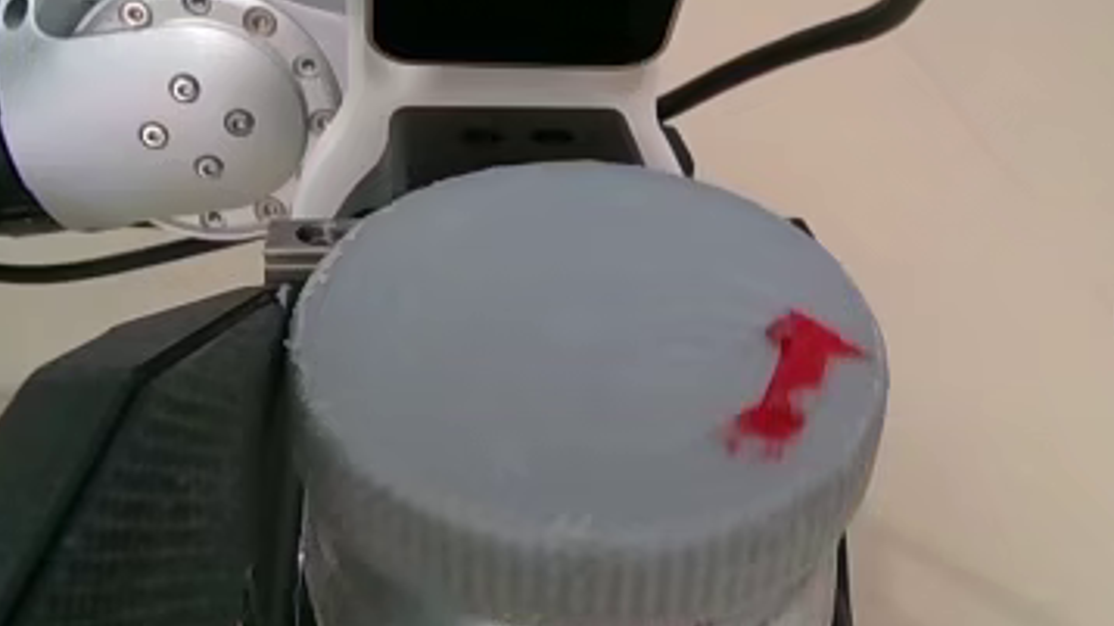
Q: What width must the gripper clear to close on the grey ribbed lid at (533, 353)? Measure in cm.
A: 4cm.
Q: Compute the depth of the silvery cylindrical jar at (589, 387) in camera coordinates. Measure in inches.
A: 3in.
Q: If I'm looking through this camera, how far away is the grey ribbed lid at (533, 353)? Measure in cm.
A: 9cm.
